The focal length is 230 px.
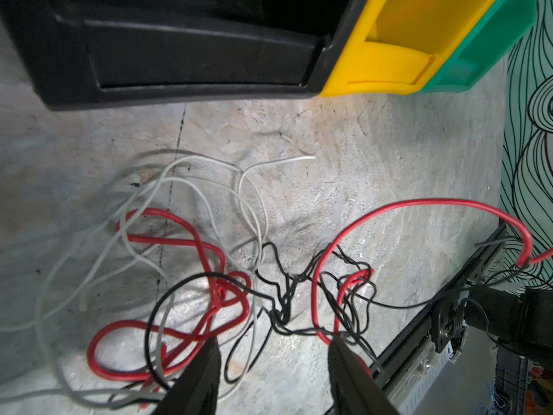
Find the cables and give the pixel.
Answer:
(280, 314)

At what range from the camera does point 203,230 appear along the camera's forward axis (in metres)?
0.13

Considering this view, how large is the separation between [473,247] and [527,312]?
0.460ft

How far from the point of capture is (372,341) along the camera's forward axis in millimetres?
246

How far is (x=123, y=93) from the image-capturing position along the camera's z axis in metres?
0.08

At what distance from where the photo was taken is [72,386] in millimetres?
100

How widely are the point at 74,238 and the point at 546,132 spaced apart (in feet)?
2.49

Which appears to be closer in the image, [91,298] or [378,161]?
[91,298]

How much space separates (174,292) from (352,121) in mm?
179

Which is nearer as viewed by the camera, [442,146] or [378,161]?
[378,161]

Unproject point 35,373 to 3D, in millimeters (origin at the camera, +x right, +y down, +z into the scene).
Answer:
(-100, 64, 93)

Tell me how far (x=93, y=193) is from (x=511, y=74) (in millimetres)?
747

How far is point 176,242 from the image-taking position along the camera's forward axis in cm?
11.8

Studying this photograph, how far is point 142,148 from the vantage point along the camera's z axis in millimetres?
110

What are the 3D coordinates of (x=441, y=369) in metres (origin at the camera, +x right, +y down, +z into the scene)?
(0.259, 0.238, 0.362)

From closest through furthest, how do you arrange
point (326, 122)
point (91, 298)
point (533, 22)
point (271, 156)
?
point (91, 298) → point (271, 156) → point (326, 122) → point (533, 22)

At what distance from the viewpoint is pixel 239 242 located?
0.473 ft

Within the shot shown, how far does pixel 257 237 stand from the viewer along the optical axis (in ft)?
0.50
